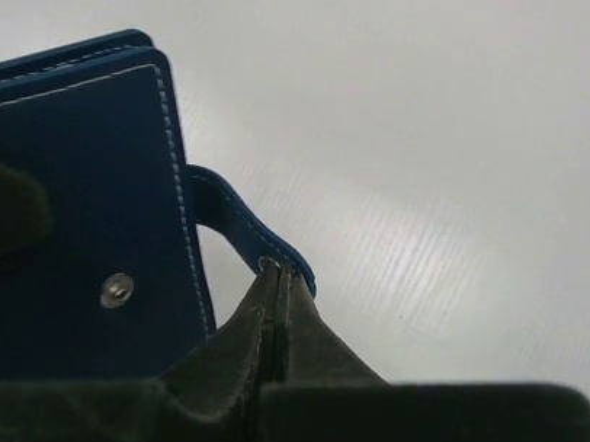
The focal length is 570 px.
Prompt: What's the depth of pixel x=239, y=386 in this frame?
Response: ~7.9 centimetres

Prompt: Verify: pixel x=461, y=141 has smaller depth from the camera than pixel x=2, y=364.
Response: nope

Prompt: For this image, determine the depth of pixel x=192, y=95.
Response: ~37.1 centimetres

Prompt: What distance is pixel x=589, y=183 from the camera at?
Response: ~40.2 centimetres

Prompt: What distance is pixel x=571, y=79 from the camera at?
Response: ~40.4 centimetres

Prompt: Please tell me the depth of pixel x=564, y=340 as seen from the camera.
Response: ~39.4 centimetres

